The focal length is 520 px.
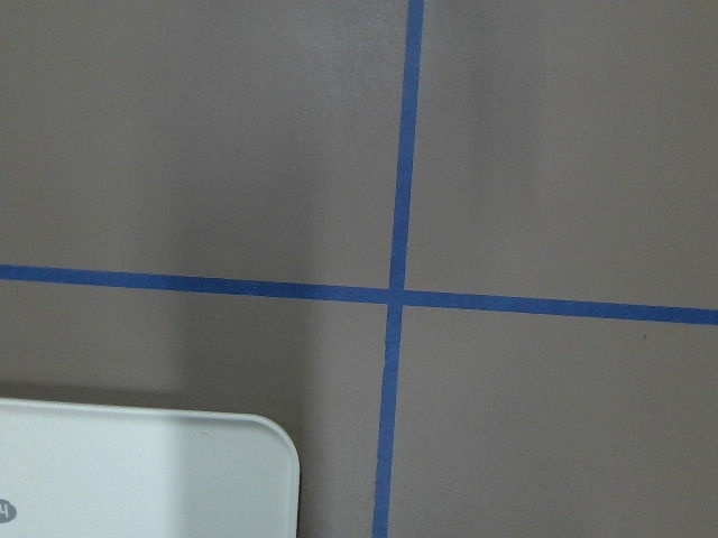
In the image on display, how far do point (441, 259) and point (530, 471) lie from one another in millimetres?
153

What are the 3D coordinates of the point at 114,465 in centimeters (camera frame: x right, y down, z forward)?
(-16.3, 13.3, 34.5)

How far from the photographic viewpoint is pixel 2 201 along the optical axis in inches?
13.60

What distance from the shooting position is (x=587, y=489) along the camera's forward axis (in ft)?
1.13

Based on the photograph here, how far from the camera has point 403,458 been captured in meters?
0.34

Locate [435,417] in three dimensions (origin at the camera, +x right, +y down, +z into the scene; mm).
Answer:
(51, 100, 345)

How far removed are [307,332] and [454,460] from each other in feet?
0.43

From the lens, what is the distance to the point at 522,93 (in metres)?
0.34

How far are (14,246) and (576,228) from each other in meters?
0.37

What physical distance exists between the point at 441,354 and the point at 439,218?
9.1 centimetres

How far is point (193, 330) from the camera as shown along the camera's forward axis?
0.34m

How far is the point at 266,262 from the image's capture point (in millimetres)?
344

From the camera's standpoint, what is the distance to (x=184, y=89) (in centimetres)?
34.2

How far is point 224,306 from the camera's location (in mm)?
345

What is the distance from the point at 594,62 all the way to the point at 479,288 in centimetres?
16.6

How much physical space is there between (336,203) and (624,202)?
18.9 cm

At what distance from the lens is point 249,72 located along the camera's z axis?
1.120 ft

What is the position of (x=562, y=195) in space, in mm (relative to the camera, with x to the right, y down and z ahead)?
(133, -47, 339)
